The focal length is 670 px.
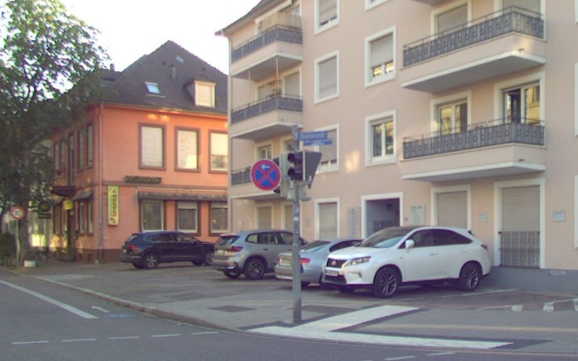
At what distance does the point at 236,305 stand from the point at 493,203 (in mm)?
7612

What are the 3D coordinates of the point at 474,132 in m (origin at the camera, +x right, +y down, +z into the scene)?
(4.83, -1.22, 17.15)

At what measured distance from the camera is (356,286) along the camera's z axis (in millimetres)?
15314

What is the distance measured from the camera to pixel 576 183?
51.3 feet

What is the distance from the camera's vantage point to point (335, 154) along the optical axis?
25131 mm

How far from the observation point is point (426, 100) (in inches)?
813

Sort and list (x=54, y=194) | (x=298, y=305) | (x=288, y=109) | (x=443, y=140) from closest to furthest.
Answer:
(x=298, y=305), (x=443, y=140), (x=288, y=109), (x=54, y=194)

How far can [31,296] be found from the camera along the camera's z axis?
1975 cm

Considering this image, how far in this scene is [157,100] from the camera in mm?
38968

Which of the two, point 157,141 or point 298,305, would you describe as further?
point 157,141

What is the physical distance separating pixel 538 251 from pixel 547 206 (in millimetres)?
1175

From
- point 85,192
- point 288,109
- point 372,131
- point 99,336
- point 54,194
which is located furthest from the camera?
point 54,194

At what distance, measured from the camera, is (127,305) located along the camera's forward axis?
1679 centimetres

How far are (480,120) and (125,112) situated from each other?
23642mm

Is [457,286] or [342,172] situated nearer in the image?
[457,286]

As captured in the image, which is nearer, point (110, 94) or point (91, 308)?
point (91, 308)

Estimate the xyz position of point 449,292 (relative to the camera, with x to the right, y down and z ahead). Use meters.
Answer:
(4.12, 2.79, 16.74)

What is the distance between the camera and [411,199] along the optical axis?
829 inches

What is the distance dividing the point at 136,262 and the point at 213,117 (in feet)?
39.1

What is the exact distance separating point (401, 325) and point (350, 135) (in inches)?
531

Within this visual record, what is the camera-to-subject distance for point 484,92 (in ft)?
60.7

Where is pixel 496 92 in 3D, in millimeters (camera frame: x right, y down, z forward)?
(5702, -2352, 18109)

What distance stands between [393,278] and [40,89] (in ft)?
86.0
